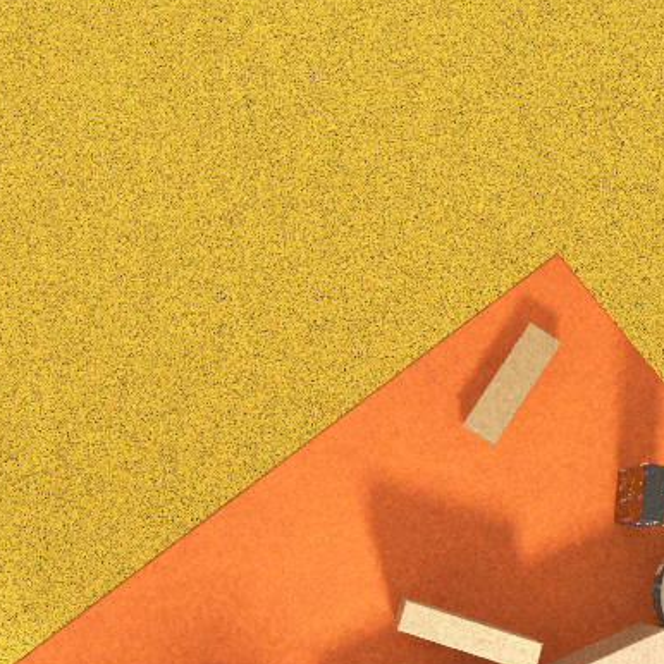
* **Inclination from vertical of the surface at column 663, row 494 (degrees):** 90°
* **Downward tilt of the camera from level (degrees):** 80°
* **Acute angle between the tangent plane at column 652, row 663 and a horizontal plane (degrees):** 0°
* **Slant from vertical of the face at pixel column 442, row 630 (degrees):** 90°
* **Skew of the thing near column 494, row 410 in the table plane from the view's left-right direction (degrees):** 56°
